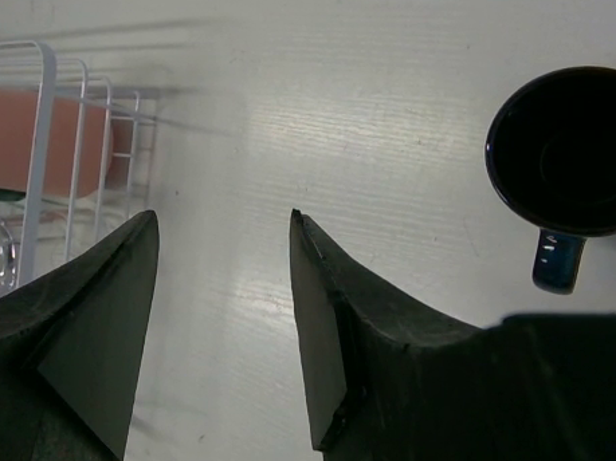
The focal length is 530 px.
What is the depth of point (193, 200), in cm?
39.8
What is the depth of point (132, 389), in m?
0.116
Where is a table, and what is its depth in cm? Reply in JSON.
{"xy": [223, 223], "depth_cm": 38.0}
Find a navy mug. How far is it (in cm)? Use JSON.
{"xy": [575, 153], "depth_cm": 24.4}
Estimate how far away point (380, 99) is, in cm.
31.8
